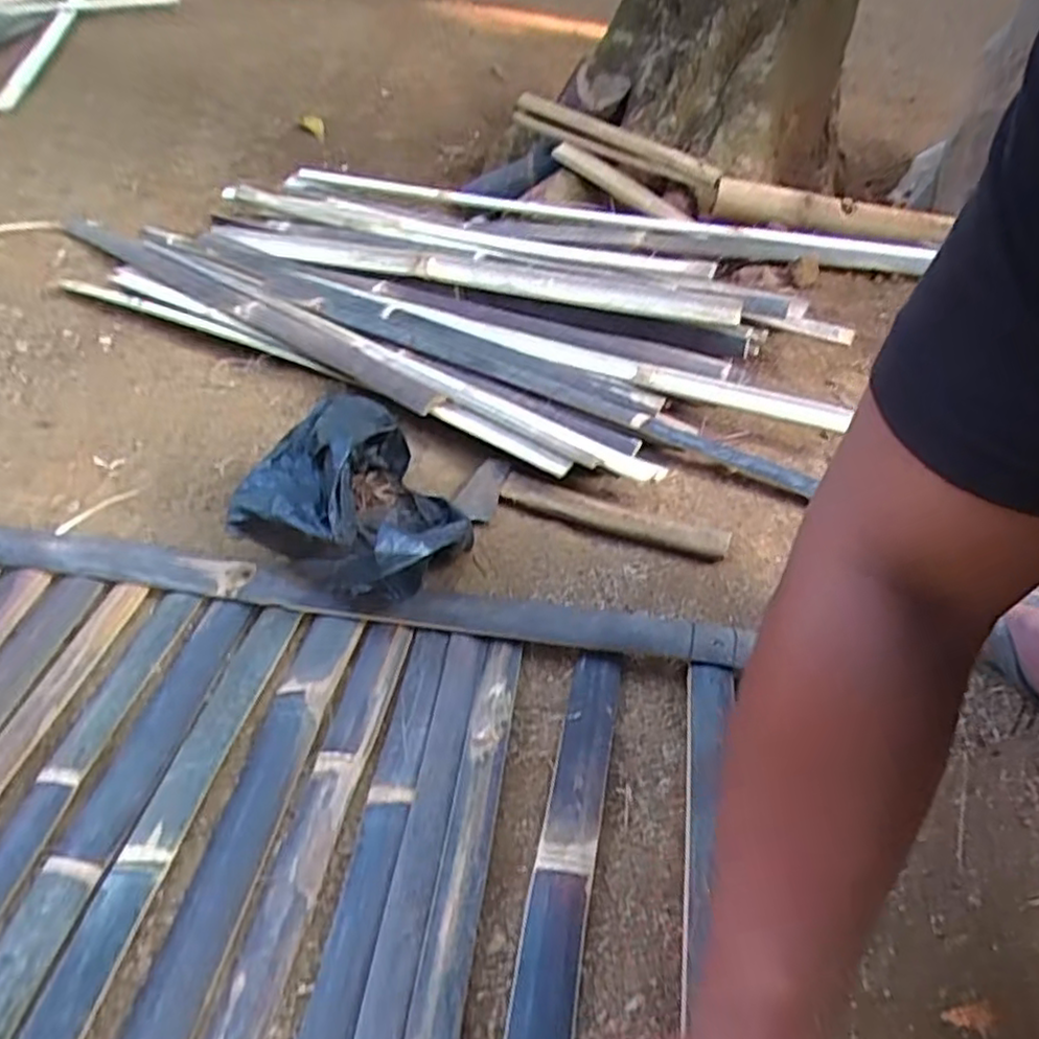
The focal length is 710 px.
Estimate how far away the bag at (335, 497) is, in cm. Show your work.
Edge pixels: (276, 443), (420, 589)
Physical span ≈ 17.8 cm
Span in pixels = √((420 − 276)² + (589 − 443)²) = 205 px
Depth = focal length × physical span / span in pixels = 710 × 17.8 / 205 = 61.6 cm
